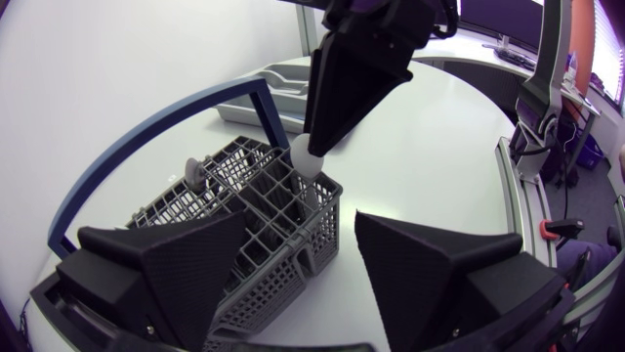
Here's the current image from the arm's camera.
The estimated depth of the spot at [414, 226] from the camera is 7 centimeters.
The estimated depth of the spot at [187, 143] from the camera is 50 centimeters.
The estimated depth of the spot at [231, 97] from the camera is 14 centimeters.
